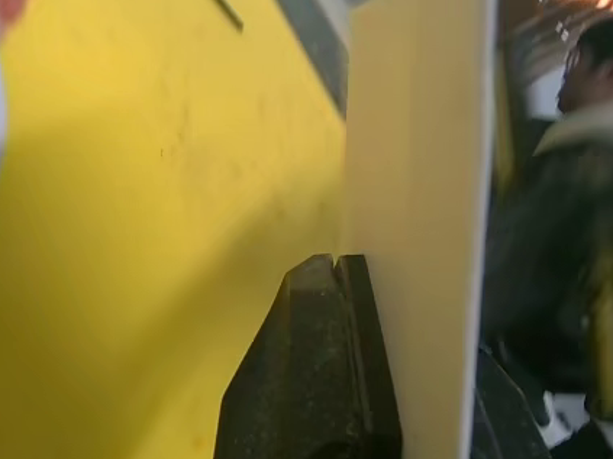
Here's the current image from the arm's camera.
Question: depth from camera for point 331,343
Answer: About 2.6 inches from the camera.

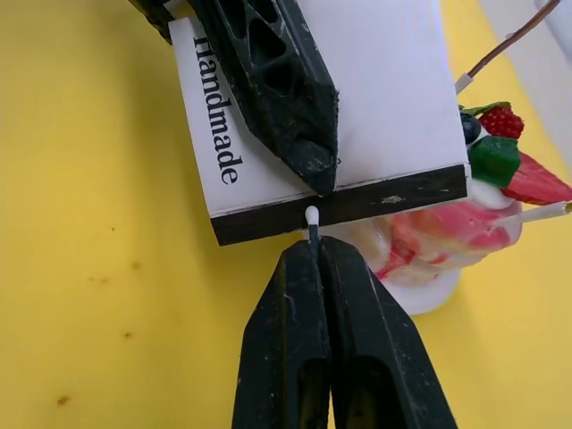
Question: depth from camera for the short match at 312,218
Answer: About 4.2 inches from the camera.

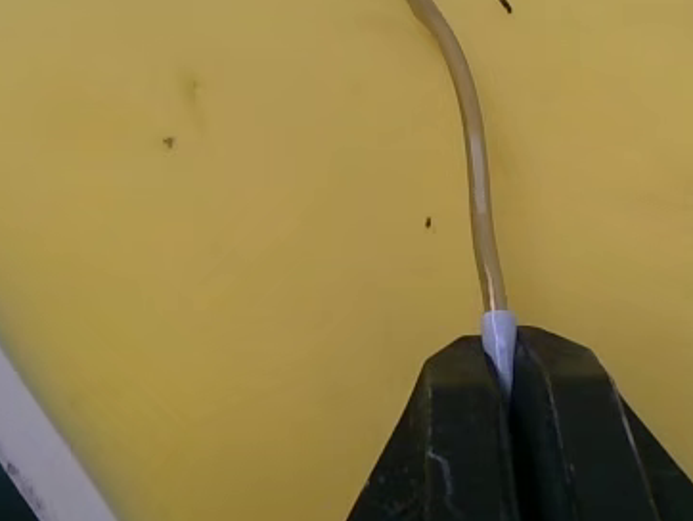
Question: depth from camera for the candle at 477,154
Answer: About 5.0 inches from the camera.

